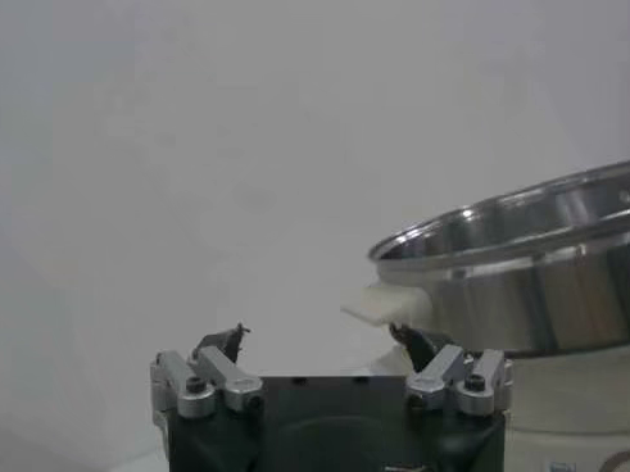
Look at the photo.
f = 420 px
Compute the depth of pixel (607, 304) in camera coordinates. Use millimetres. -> Roughly 235 millimetres from the viewpoint.
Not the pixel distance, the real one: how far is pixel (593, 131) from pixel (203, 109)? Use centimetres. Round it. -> I get 68 centimetres.
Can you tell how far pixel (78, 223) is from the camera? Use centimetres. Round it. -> The depth is 57 centimetres.
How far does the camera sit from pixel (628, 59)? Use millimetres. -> I'd estimate 788 millimetres.
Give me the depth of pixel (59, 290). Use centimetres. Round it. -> Depth: 58 centimetres.
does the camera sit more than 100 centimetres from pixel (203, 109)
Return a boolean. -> false
